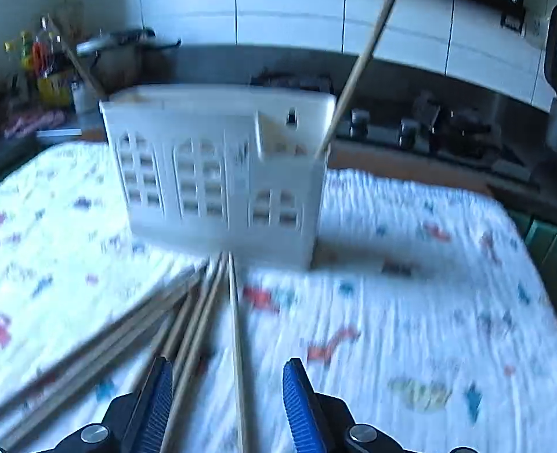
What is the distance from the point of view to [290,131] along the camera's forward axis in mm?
305

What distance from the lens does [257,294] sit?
291 millimetres

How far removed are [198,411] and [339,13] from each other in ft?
3.56

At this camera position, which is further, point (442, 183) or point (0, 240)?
point (442, 183)

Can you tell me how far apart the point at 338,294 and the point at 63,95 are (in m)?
0.91

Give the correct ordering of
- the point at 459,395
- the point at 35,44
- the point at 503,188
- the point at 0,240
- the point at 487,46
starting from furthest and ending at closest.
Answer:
the point at 487,46 → the point at 35,44 → the point at 503,188 → the point at 0,240 → the point at 459,395

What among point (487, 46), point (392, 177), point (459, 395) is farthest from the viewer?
point (487, 46)

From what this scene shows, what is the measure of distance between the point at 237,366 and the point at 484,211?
0.41 m

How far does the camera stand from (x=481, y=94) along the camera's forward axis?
3.090ft

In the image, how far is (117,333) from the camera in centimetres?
24.1

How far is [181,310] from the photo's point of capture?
0.26m

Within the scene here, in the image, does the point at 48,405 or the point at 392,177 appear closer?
the point at 48,405

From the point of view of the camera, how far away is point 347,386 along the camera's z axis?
0.22 metres

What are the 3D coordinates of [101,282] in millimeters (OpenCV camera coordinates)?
(-157, 47, 288)

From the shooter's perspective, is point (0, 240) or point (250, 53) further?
point (250, 53)

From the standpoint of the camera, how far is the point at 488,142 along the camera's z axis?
29.68 inches

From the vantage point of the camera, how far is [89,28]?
104.0 centimetres

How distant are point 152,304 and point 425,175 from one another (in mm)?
464

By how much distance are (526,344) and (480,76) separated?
3.215ft

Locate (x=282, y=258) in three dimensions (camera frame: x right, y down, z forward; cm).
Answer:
(0.4, 2.8, 31.3)

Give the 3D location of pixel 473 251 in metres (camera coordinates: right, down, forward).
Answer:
(0.228, 0.020, 0.372)

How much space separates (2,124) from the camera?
2.365ft

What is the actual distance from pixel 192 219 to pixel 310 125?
13.0 cm
